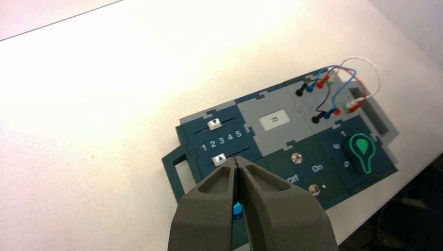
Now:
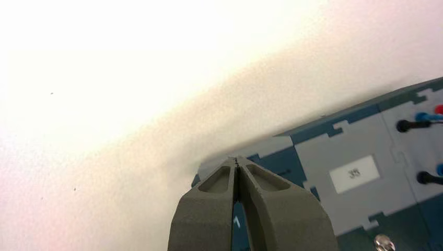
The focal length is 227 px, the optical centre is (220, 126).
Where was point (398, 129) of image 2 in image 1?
[297, 95]
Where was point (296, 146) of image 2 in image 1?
[238, 104]
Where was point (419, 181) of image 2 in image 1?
[313, 122]
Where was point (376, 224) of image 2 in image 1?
[291, 147]
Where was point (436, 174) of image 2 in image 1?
[323, 117]
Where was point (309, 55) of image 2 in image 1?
[250, 70]
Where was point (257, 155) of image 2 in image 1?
[214, 109]
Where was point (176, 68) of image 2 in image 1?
[166, 79]
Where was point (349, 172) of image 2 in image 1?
[272, 118]
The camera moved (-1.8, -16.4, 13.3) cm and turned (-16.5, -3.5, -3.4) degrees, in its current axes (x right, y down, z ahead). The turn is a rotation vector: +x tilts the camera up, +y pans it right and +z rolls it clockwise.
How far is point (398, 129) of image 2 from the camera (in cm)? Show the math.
Match in image 1: (297, 95)
Lens distortion: small
Corrected for the turn = (297, 95) rotated by (16.5, 3.5, 3.4) degrees = (324, 28)
Disparity in y = 28 - 129 = -101 px
Pixels from centre = 28 - 126 = -98 px
Depth = (focal length × move down - pixels from centre × move ahead) / disparity = (227 × (-16.4) - (-98) × 13.3) / (-101) = (-3722.8 - (-1303.4)) / (-101) = -2419.4 / (-101) = 24.0 cm
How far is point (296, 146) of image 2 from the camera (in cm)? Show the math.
Match in image 1: (238, 104)
Lens distortion: small
Corrected for the turn = (238, 104) rotated by (16.5, 3.5, 3.4) degrees = (257, 35)
Disparity in y = 35 - 146 = -111 px
Pixels from centre = 35 - 126 = -91 px
Depth = (focal length × move down - pixels from centre × move ahead) / disparity = (227 × (-16.4) - (-91) × 13.3) / (-111) = (-3722.8 - (-1210.3)) / (-111) = -2512.5 / (-111) = 22.6 cm
